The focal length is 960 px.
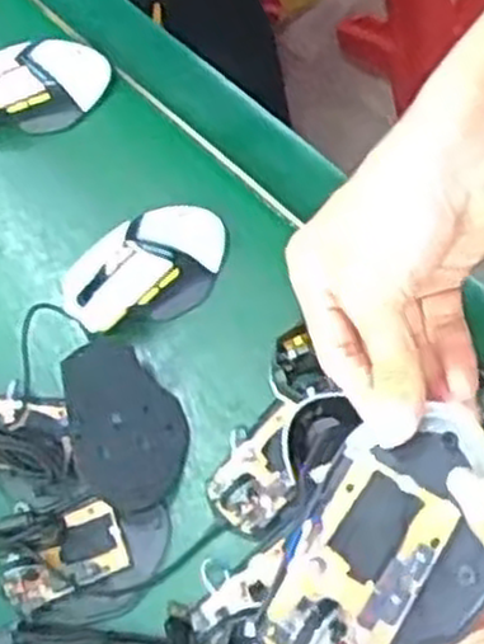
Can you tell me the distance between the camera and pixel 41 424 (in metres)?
0.642

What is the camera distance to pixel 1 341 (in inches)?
27.42

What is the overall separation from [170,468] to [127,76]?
0.312 meters

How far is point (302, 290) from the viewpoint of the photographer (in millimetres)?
409

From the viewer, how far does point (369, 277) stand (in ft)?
1.208

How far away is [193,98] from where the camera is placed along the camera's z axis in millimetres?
725

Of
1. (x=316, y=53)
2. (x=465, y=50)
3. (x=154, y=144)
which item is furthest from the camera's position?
(x=316, y=53)

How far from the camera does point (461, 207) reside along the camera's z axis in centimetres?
36.3

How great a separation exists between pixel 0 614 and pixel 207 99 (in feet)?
1.256

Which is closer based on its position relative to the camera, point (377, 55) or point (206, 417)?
point (206, 417)

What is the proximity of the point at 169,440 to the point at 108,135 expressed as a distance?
248mm

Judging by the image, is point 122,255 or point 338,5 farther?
point 338,5

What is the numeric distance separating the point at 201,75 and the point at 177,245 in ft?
0.475

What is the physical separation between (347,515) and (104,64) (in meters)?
0.485

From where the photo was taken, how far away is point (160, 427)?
63.5 cm

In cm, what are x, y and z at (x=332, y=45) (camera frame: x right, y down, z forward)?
(15.5, -47.7, 161.2)

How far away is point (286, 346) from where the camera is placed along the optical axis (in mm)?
624

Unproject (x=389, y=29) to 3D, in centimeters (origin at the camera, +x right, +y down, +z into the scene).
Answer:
(21.4, -42.5, 135.8)

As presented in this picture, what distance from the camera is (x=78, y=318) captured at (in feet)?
2.161

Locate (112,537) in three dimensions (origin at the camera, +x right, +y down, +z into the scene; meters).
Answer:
(-0.079, 0.131, 0.610)

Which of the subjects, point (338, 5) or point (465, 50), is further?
point (338, 5)

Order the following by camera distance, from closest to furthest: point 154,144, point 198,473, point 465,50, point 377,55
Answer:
point 465,50
point 198,473
point 154,144
point 377,55

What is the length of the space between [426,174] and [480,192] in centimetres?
2.4
